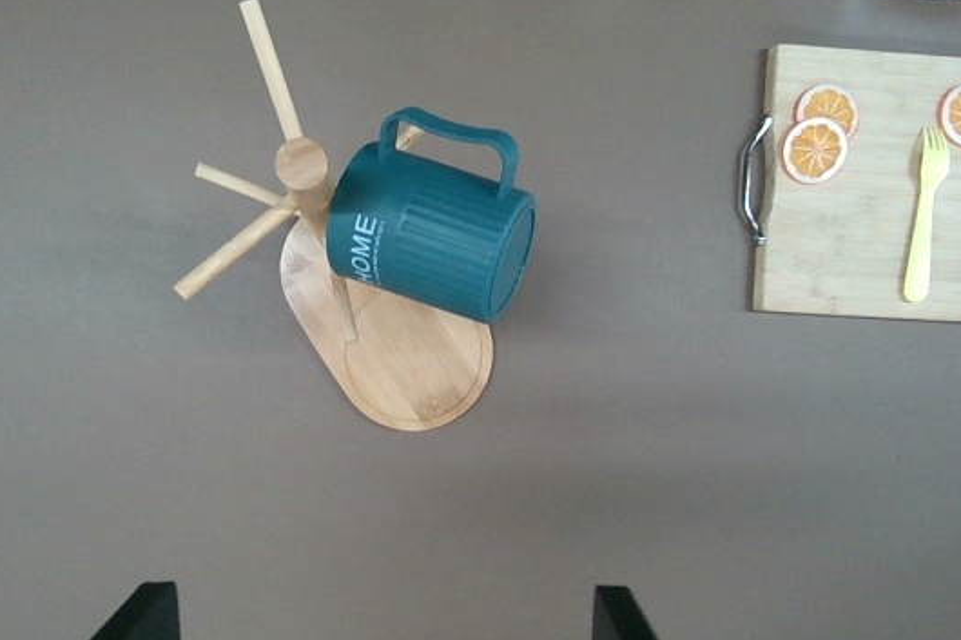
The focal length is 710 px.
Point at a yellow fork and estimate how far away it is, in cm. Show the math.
Location: (934, 158)
Opposite edges: (917, 301), (938, 130)
Size in the image = sqrt((938 - 917)**2 + (301 - 130)**2) = 172 px
Real size ~ 15.6 cm
Distance from the camera = focal length * real size / size in the image = 710 * 15.6 / 172 = 64.4 cm
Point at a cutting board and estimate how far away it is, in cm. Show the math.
Location: (833, 254)
Opposite edges: (878, 315), (892, 53)
Size in the image = sqrt((892 - 878)**2 + (315 - 53)**2) = 262 px
Real size ~ 23.7 cm
Distance from the camera = focal length * real size / size in the image = 710 * 23.7 / 262 = 64.2 cm
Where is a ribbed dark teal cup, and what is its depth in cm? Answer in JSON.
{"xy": [427, 231], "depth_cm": 36.5}
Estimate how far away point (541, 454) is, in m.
0.64
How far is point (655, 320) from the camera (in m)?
0.64
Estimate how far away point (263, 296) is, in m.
0.61
